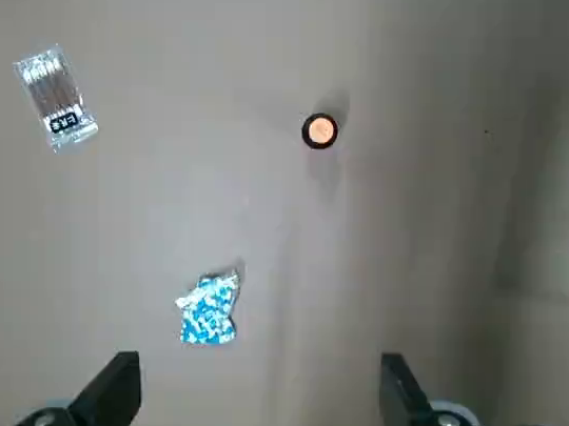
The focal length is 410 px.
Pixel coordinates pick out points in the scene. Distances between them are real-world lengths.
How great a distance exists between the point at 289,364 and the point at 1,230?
1.598 feet

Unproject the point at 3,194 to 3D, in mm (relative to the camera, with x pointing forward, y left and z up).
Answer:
(607, 420, 28)

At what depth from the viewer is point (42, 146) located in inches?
23.41

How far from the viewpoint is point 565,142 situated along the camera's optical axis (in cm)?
57.1

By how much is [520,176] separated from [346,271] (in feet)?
0.926

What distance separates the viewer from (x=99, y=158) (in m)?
0.595

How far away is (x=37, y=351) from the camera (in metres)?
0.645

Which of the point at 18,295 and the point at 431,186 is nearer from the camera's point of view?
the point at 431,186

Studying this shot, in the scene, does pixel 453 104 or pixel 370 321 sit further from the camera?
pixel 370 321

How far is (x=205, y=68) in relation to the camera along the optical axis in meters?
0.571

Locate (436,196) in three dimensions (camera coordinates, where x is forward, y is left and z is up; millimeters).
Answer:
(588, -218, 24)

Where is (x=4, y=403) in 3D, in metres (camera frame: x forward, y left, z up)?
(0.661, 0.465, -0.317)

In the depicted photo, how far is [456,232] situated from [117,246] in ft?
1.656

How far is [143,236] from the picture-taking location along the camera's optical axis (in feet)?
2.003

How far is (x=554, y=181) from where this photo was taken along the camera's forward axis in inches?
22.80

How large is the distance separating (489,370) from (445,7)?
0.537 meters

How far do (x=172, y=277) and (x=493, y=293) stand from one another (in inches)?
19.12

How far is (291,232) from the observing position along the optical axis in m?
0.603

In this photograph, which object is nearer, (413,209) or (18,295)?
(413,209)

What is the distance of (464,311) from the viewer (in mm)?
613

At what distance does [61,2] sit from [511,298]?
2.526 ft
